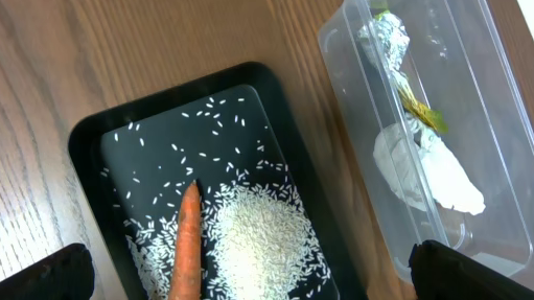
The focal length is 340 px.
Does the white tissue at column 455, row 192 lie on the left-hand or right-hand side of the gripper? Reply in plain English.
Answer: Right, judging by the image.
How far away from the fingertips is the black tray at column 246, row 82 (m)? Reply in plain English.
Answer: approx 0.256 m
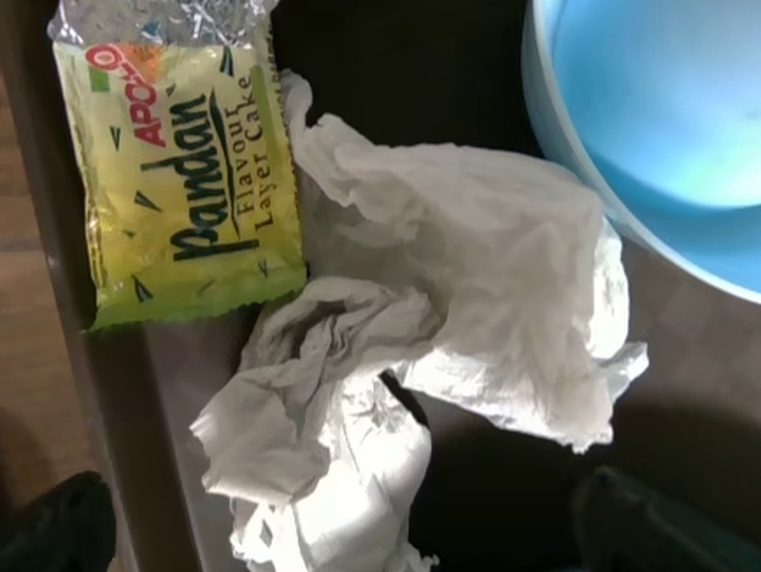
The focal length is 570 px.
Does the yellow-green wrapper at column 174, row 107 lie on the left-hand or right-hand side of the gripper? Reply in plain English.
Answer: Left, judging by the image.
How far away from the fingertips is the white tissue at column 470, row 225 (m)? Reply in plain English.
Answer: approx 0.059 m
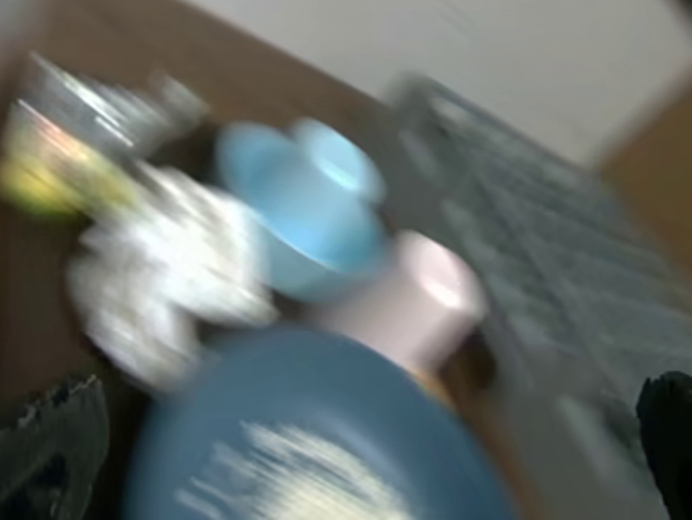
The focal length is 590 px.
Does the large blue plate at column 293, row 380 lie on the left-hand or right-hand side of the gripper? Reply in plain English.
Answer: Left, judging by the image.
